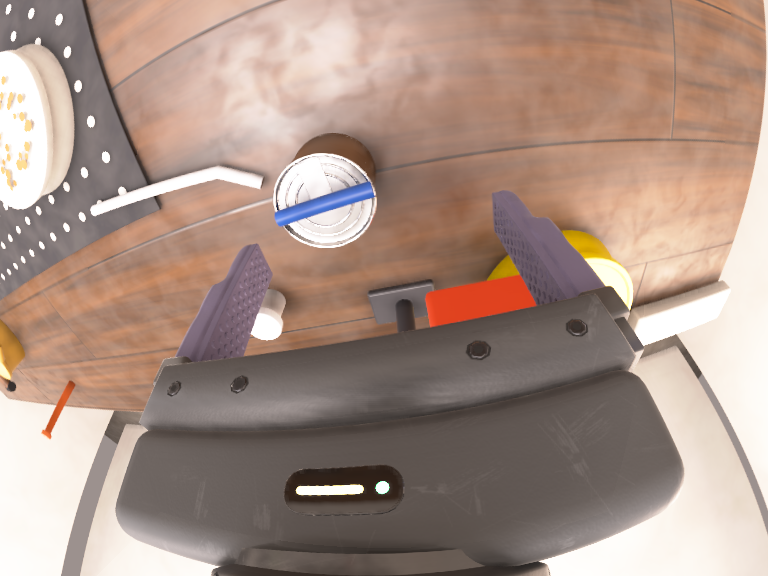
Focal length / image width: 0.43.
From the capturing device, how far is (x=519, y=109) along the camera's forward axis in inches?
7.81

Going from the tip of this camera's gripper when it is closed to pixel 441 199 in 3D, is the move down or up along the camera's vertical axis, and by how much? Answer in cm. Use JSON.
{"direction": "up", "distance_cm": 4.3}

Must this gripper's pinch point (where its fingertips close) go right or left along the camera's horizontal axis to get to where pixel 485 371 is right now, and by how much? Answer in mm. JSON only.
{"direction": "right", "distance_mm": 22}

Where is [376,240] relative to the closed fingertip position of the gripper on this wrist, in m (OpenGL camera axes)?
(-0.002, 0.014, -0.115)

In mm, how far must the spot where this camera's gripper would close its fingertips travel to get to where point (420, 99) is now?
115

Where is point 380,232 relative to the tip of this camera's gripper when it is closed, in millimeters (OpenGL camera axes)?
(2, 19, -111)

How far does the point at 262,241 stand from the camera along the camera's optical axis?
26.3 centimetres

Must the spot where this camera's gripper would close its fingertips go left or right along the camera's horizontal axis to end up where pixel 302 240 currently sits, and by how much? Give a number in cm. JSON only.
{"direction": "left", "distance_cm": 4.7}

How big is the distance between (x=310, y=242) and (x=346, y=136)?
0.078 m

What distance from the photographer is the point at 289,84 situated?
186mm

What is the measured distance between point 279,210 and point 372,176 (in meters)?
0.060

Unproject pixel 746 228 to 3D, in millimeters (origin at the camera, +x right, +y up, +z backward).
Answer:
(1529, 251, -770)

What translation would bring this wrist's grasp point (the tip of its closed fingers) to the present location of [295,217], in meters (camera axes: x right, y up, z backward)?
(-0.047, 0.016, -0.035)

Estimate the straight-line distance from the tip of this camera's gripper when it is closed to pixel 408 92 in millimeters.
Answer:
115

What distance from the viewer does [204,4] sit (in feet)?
0.461

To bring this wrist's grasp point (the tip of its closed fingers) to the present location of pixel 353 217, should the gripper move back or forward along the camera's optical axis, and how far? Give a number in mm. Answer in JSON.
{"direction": "forward", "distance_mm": 46}

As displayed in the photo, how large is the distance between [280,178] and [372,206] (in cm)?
5.6

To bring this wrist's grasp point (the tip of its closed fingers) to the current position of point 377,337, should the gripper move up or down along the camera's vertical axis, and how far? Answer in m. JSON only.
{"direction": "down", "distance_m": 0.035}

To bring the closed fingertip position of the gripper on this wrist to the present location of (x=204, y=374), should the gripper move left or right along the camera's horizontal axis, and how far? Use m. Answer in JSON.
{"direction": "left", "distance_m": 0.039}

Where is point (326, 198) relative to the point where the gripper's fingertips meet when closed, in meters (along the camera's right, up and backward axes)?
(-0.028, 0.026, -0.030)
